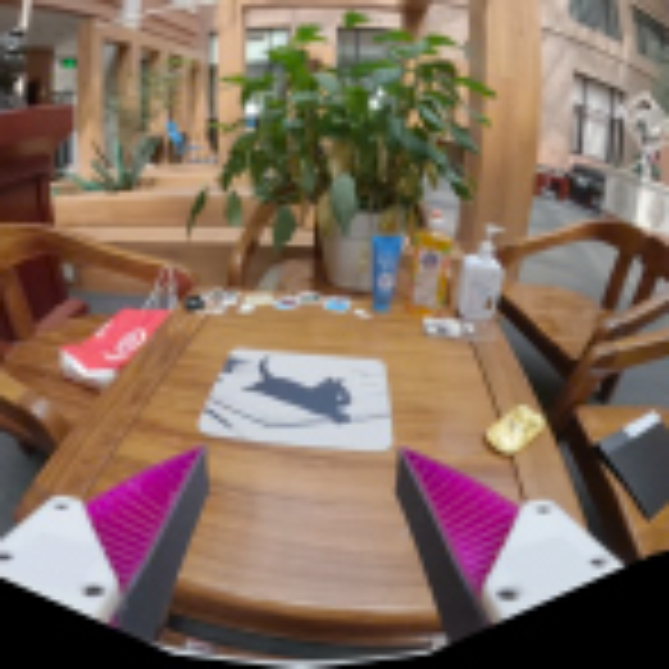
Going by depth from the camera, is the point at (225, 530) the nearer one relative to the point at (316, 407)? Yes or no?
Yes

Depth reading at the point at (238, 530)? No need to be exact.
38 centimeters

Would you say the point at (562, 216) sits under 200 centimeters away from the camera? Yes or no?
No

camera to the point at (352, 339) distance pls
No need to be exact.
73 centimeters

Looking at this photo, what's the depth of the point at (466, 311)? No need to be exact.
81 centimeters

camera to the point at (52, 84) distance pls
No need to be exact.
438 centimeters

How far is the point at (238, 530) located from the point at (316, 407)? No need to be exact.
22 centimeters

